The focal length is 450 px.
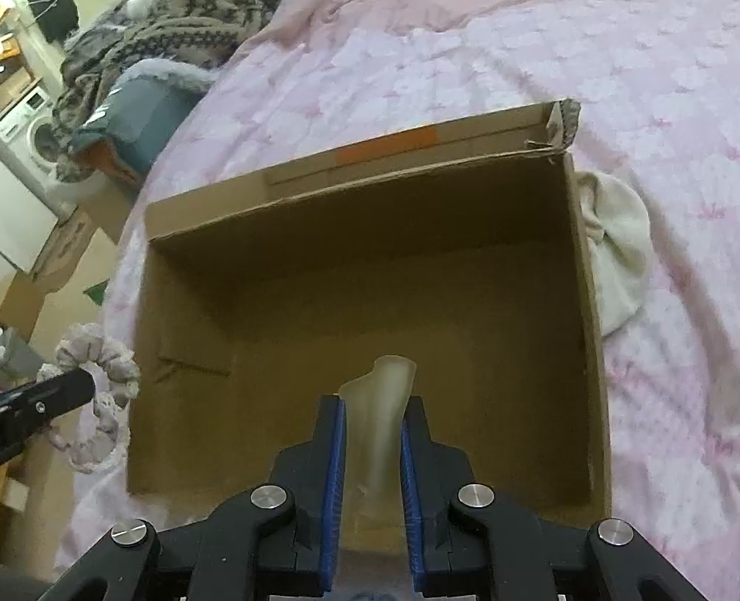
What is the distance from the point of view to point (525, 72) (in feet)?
1.640

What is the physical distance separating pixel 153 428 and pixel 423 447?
0.837ft

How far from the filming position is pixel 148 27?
621 millimetres

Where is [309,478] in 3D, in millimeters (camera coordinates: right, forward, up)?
(-12, 84, -35)

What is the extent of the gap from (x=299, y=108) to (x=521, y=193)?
1.623ft

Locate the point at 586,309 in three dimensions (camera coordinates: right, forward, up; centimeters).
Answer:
(9.5, 18.2, -0.4)

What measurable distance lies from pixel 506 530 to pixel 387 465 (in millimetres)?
45

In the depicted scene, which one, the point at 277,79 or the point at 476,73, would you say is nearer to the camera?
the point at 476,73

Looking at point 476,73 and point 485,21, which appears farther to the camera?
point 485,21

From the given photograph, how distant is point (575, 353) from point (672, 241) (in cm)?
14.0

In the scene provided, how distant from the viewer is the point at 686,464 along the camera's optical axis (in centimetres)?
21.8

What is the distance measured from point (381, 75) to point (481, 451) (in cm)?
61.0

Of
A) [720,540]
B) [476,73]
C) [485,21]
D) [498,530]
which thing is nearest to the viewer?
[498,530]

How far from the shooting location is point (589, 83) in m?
0.454

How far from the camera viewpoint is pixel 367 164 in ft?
1.355

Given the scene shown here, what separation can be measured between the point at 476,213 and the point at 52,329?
6.776 ft

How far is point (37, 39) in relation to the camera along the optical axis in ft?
6.673

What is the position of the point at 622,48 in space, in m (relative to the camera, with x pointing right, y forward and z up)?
(0.349, 0.481, 0.348)

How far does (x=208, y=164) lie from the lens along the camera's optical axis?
566 millimetres

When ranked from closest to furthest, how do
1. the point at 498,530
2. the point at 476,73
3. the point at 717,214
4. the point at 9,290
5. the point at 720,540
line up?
the point at 498,530
the point at 720,540
the point at 717,214
the point at 476,73
the point at 9,290

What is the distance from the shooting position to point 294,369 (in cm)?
34.2

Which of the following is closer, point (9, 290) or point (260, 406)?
point (260, 406)

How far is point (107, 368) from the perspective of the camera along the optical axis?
0.209m
